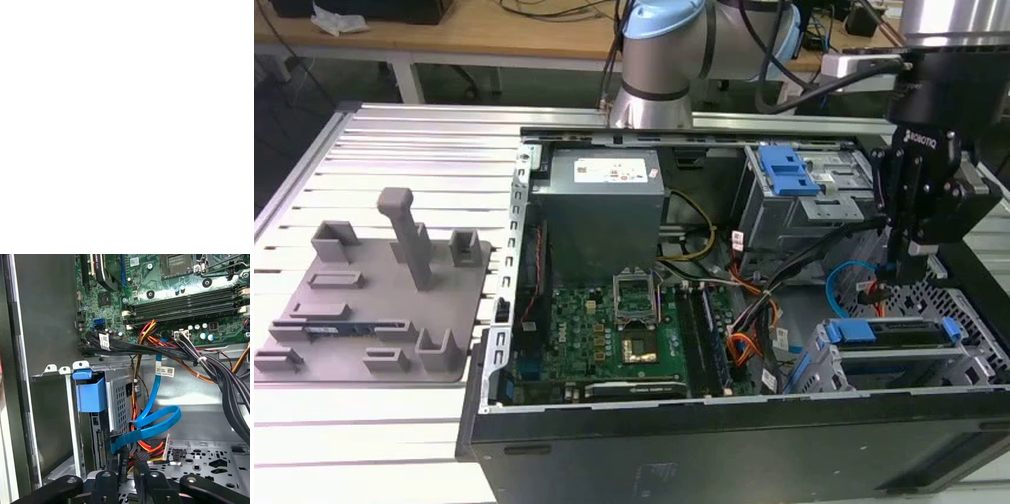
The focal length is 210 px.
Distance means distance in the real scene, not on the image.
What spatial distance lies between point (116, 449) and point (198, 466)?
0.16 meters

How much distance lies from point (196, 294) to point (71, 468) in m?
0.27

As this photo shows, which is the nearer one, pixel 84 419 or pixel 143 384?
pixel 84 419

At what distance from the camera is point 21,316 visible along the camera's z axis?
201 millimetres

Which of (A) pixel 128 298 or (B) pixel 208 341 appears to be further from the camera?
(A) pixel 128 298

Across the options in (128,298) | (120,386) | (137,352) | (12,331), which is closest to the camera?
(12,331)

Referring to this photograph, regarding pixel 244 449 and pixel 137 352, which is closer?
pixel 137 352

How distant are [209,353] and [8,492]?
20.52 inches

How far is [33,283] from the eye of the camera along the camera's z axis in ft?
0.75

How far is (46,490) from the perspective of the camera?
0.10 m

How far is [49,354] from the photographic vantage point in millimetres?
250

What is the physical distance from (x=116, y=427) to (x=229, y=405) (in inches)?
4.20

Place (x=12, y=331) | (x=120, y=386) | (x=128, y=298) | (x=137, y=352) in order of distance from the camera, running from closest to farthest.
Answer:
1. (x=12, y=331)
2. (x=120, y=386)
3. (x=137, y=352)
4. (x=128, y=298)

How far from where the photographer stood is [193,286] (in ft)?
0.93

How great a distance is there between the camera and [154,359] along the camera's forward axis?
0.32 meters

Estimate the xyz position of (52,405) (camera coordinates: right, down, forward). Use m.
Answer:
(-0.093, 0.034, 0.261)

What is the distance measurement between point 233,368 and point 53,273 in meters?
0.27

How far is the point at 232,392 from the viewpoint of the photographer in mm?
198

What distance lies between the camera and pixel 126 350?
247 mm

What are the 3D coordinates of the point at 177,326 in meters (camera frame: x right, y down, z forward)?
(0.071, -0.072, 0.288)

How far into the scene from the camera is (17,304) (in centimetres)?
19.2

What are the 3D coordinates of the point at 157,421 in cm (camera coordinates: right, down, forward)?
(5.2, 6.8, 33.4)

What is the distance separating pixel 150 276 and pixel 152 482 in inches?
11.01
